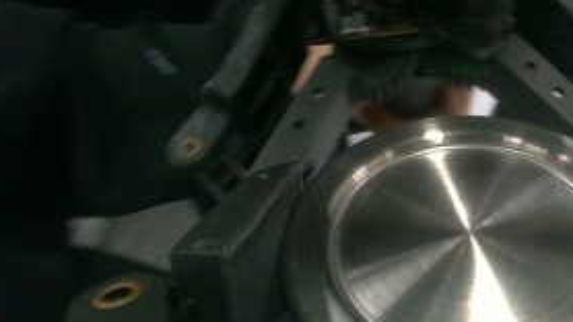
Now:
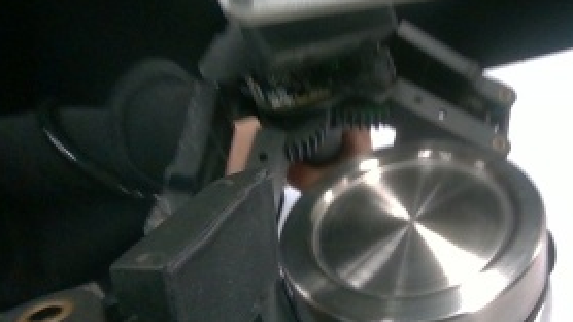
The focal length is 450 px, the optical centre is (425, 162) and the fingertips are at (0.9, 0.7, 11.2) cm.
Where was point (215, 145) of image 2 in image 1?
[275, 66]
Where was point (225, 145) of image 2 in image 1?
[289, 68]
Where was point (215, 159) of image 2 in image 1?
[272, 82]
